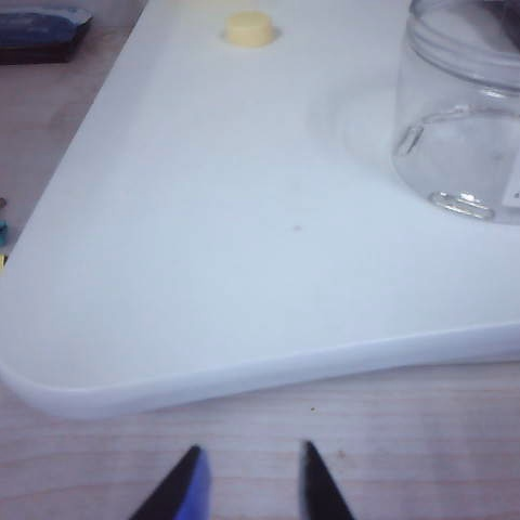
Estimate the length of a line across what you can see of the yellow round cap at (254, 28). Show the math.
Actual size ≈ 3.1 cm
Edges: (226, 28), (272, 28)
Size in pixels = 272 - 226 = 46 px
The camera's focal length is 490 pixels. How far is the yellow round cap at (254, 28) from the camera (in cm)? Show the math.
Distance from the camera = focal length * actual size / size in pixels = 490 * 3.1 / 46 = 33.0 cm
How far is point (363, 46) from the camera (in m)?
0.327
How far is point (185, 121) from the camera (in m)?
0.271
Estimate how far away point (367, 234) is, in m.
0.202
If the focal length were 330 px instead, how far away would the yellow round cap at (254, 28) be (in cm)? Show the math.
Distance from the camera = focal length * actual size / size in pixels = 330 * 3.1 / 46 = 22.2 cm
